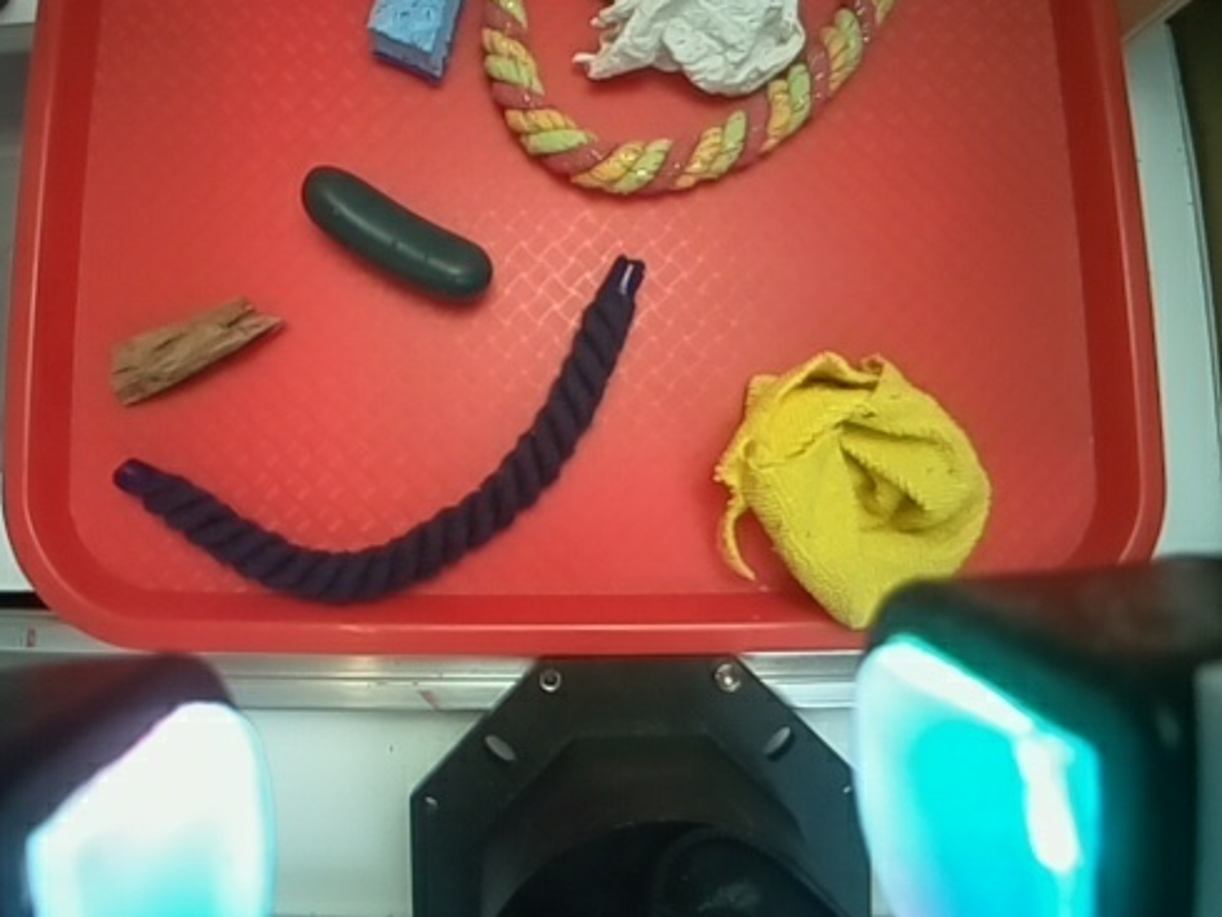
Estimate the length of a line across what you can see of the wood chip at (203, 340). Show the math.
True size ≈ 6.1 cm
Edges: (111, 380), (265, 314)
Size in the image = √((265 − 111)² + (380 − 314)²) = 168 px
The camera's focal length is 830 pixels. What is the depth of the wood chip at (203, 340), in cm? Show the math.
Distance from the camera = focal length × true size ÷ size in the image = 830 × 6.1 ÷ 168 = 30.1 cm
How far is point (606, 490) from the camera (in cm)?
30.1
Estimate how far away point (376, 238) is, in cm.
28.7
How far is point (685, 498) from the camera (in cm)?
30.1
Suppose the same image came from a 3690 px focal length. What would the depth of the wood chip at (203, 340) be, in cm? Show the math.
Distance from the camera = focal length × true size ÷ size in the image = 3690 × 6.1 ÷ 168 = 134.0 cm
